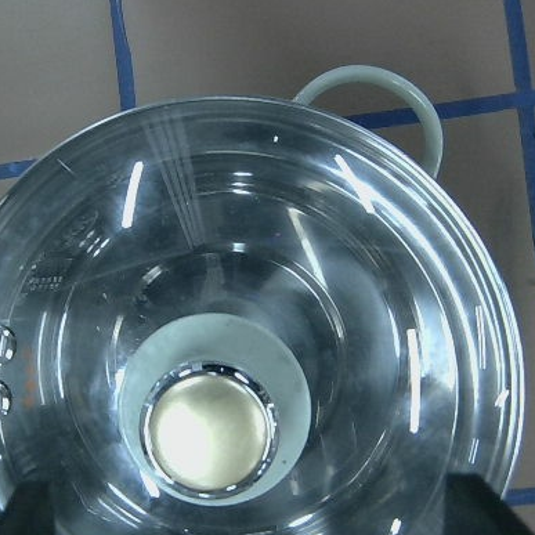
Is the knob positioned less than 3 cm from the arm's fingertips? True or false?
false
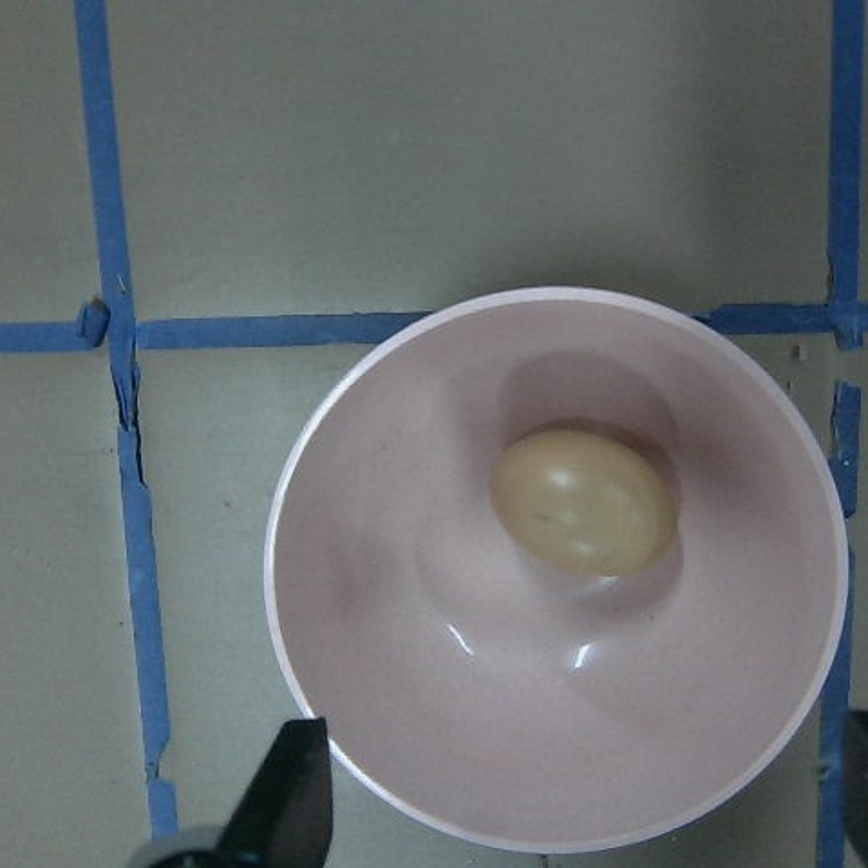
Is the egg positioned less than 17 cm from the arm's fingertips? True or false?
true
